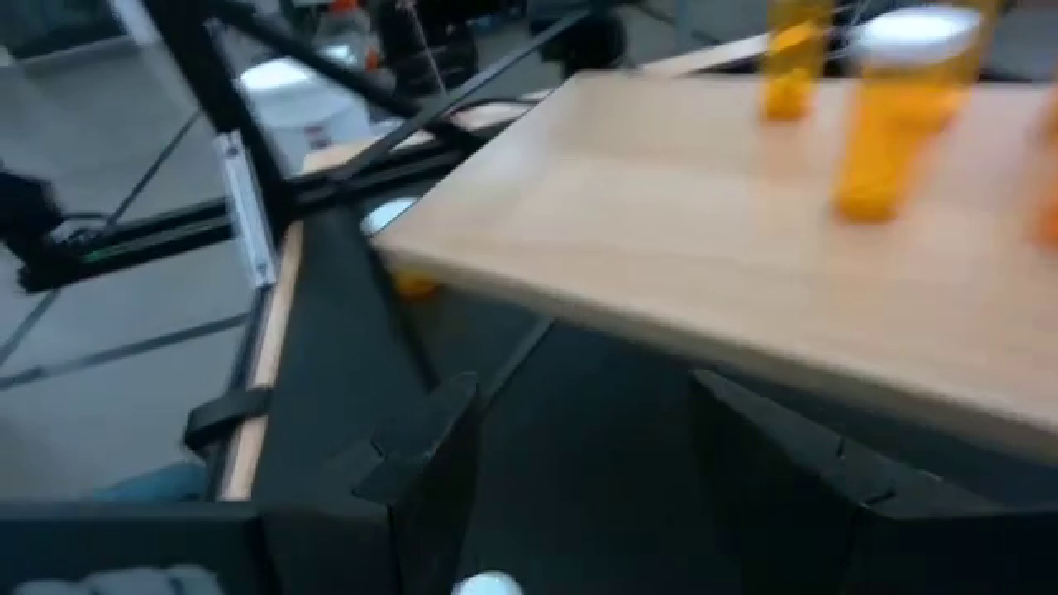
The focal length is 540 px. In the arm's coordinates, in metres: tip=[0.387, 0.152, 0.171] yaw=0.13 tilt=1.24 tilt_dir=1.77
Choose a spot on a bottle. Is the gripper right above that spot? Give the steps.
Bottle: pixel (787, 60)
Where the gripper would land: (602, 478)
Gap right in the picture ≈ 0.103 m
Gap up in the picture ≈ 0.175 m
Picture right, in the arm's axes = (cos(yaw), sin(yaw)) = (cos(0.13), sin(0.13)) = (0.992, 0.130)
Picture up, in the arm's axes = (-sin(yaw), cos(yaw)) = (-0.130, 0.992)
Move = gap right · picture right + gap up · picture up = 0.103 · (0.992, 0.130) + 0.175 · (-0.130, 0.992) = (0.079, 0.187) m
Goal = tip + move = (0.387, 0.152) + (0.079, 0.187) = (0.466, 0.339) m
Distance to move = √(0.079² + 0.187²) = 0.203 m
Lined up (within 0.02 m)? 0.203 ≥ 0.02, so no
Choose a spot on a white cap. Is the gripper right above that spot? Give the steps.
White cap: pixel (919, 35)
Where the gripper would land: (602, 478)
Gap right in the picture ≈ 0.104 m
Gap up in the picture ≈ 0.087 m
Picture right, in the arm's axes = (cos(yaw), sin(yaw)) = (cos(0.13), sin(0.13)) = (0.992, 0.130)
Picture up, in the arm's axes = (-sin(yaw), cos(yaw)) = (-0.130, 0.992)
Move = gap right · picture right + gap up · picture up = 0.104 · (0.992, 0.130) + 0.087 · (-0.130, 0.992) = (0.092, 0.100) m
Goal = tip + move = (0.387, 0.152) + (0.092, 0.100) = (0.479, 0.252) m
Distance to move = √(0.092² + 0.100²) = 0.136 m
Lined up (within 0.02 m)? 0.136 ≥ 0.02, so no
